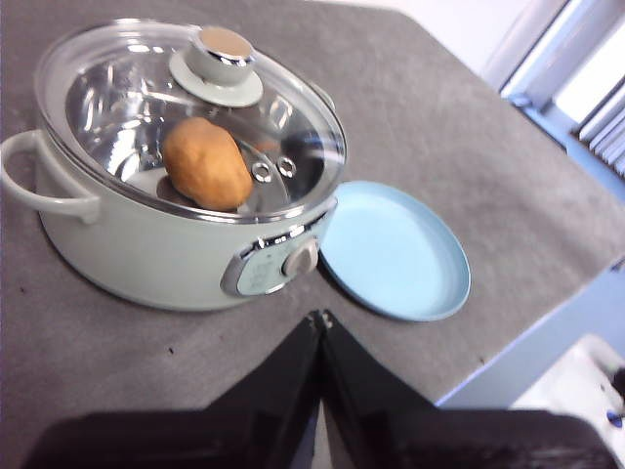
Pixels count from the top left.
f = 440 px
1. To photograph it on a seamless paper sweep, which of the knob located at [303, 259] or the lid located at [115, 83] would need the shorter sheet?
the knob
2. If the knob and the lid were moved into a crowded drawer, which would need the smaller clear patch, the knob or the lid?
the knob
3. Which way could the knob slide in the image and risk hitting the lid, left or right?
left
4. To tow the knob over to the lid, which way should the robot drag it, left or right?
left
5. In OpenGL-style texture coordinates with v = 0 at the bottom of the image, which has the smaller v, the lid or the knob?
the knob
